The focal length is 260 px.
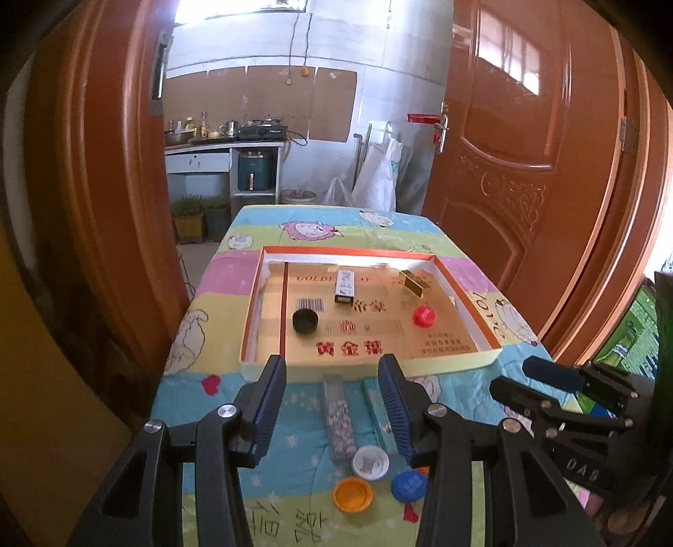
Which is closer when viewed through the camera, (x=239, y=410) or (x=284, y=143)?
(x=239, y=410)

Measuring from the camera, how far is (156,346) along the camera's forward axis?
0.752ft

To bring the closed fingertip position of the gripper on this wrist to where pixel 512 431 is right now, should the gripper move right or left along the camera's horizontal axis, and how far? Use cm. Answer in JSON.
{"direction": "right", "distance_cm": 5.8}

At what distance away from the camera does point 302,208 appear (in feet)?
2.14

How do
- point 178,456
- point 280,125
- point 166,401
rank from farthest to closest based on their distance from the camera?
1. point 280,125
2. point 166,401
3. point 178,456

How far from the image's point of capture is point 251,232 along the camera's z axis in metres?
0.50

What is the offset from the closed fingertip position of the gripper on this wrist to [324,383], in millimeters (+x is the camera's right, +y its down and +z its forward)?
(-9, 48, 100)

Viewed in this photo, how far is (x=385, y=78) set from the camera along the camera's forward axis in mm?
1551

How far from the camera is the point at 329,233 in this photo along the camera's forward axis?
53.5 centimetres

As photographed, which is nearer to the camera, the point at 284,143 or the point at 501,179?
the point at 501,179

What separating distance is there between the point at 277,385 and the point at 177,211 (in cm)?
205.0

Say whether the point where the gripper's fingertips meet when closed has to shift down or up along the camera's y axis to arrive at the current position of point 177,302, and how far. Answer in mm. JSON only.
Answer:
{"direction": "up", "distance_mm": 24}

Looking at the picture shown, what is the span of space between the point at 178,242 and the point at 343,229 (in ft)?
5.49

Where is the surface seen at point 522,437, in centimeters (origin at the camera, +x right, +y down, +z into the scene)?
(6.0, 4.5, 5.6)

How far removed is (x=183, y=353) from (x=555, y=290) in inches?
30.92

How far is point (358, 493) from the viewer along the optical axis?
156 millimetres

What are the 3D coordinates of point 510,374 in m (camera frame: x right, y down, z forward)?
(0.233, 0.106, 0.271)

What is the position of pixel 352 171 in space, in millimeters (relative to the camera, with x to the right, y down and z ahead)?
(153, -1026, 1988)

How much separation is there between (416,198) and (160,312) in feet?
5.47

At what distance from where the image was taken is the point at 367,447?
186mm

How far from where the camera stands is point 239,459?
63 millimetres

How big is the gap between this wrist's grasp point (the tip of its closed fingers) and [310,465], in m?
0.12

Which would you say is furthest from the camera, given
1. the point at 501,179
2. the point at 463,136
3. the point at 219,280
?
the point at 463,136

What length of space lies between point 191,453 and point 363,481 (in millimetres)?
154

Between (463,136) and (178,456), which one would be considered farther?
(463,136)

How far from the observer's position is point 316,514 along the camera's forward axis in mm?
143

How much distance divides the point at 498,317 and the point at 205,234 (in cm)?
190.8
